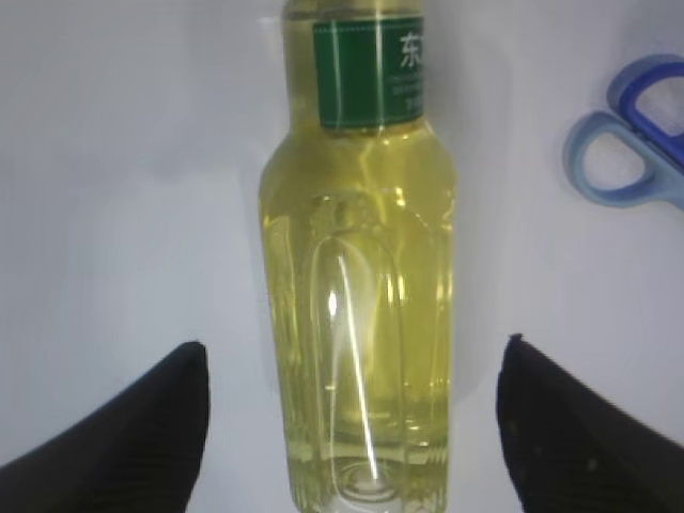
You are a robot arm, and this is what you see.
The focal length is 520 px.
How far up or down in the gripper frame must the TCP shift to be aligned with the bottle at (357, 195) in millimetres?
Up by 33 mm.
How far up or down in the gripper frame must the TCP shift to be aligned with the blue scissors at (661, 150) in millimetres?
Up by 37 mm.
How far to the side of the end effector does the blue scissors at (661, 150) lie in millimetres?
Right by 103 mm.
Estimate how far from the lens the blue scissors at (661, 150) is. Give it in millimetres.
176 mm.
